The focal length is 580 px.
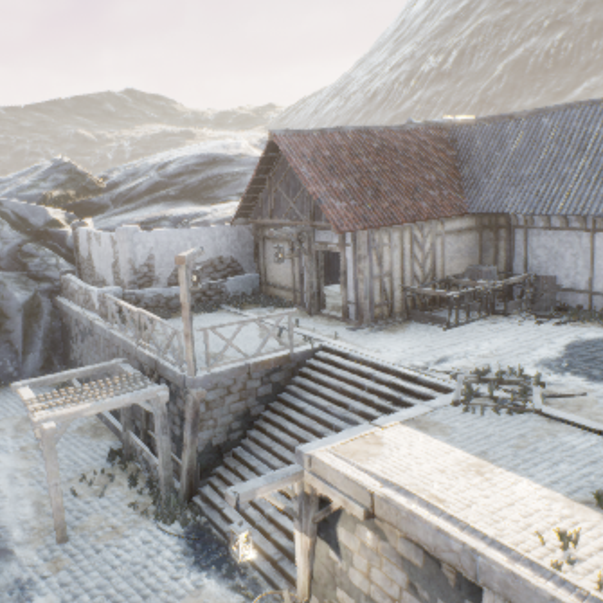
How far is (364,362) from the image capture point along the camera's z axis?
584 inches

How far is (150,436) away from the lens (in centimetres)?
1627

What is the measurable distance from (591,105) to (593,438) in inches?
466

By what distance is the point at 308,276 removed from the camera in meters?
19.0

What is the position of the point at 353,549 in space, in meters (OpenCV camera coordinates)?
(0.75, 3.97, 9.65)

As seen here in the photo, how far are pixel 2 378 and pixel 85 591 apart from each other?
14.6 m

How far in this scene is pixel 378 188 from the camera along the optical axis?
60.5 ft

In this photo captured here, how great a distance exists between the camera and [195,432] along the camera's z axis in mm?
14158

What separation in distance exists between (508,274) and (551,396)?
7899 millimetres

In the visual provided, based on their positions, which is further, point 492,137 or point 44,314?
point 44,314

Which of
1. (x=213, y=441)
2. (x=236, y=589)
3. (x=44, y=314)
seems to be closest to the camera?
(x=236, y=589)

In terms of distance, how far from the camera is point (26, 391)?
1398 centimetres

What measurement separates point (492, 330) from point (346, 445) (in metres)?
8.01

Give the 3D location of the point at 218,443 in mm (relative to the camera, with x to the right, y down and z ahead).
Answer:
(-2192, 3613, 14669)

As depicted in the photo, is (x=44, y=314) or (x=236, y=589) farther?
(x=44, y=314)

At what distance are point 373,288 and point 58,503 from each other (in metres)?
10.5

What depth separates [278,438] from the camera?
1441 cm

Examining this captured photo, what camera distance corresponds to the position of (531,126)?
1972 cm

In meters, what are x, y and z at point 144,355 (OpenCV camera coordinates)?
(-4.53, 1.54, 15.99)

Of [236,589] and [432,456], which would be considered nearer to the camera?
[432,456]

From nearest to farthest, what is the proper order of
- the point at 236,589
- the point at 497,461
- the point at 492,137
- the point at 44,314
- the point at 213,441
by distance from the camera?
the point at 497,461 → the point at 236,589 → the point at 213,441 → the point at 492,137 → the point at 44,314

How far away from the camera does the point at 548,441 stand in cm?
1055

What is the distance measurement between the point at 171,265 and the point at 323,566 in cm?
1309
